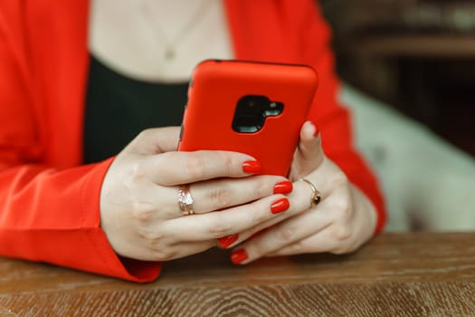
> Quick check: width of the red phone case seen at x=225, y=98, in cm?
7.2 cm
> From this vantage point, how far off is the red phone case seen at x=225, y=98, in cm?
48.1 cm
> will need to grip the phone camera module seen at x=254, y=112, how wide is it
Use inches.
0.8 in
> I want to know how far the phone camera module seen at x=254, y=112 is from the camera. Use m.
0.496 m
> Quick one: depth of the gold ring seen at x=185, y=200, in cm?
50.6 cm
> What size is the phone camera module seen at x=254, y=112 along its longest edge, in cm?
3.2 cm
